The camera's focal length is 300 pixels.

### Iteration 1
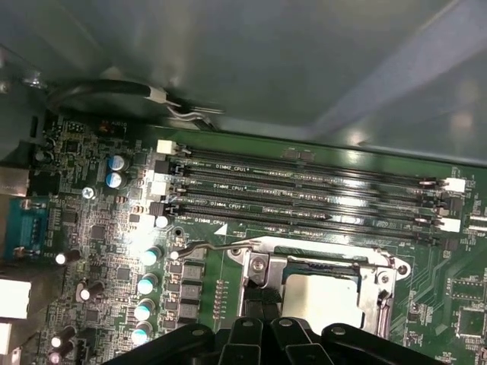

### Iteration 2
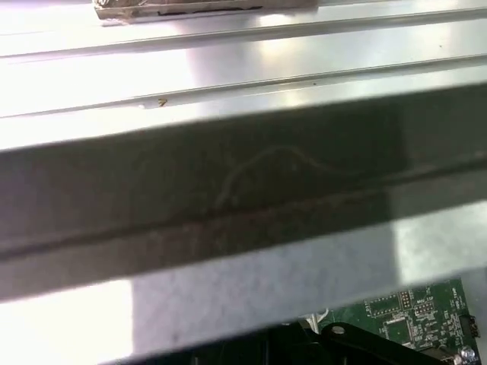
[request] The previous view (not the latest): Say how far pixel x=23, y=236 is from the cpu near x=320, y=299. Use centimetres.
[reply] 15.9 cm

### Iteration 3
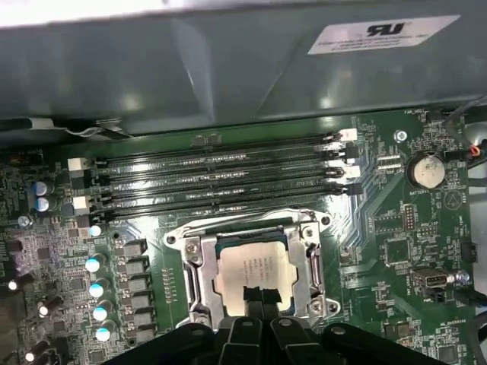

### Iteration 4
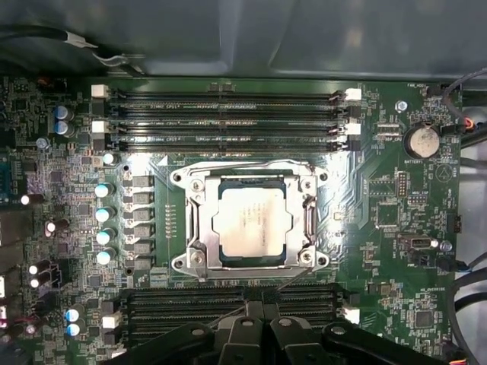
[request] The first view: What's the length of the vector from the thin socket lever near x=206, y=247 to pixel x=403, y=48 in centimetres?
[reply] 13.0 cm
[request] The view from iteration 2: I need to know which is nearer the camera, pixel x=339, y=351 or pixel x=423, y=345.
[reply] pixel x=339, y=351
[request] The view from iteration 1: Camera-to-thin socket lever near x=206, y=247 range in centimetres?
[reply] 16.5 cm
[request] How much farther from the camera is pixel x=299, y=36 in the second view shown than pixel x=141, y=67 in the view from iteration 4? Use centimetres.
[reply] 3.8 cm
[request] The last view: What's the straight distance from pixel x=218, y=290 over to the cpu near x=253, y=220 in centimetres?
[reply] 5.3 cm
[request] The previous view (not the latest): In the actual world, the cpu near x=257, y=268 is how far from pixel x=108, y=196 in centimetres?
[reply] 9.7 cm
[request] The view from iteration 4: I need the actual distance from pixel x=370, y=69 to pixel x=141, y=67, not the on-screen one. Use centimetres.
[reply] 14.2 cm
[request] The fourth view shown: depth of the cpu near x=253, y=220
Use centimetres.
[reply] 19.1 cm
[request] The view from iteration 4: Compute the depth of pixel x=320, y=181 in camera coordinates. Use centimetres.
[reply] 20.0 cm
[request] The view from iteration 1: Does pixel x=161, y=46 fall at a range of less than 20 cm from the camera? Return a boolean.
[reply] true
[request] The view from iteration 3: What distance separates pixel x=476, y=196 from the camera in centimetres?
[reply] 21.1 cm
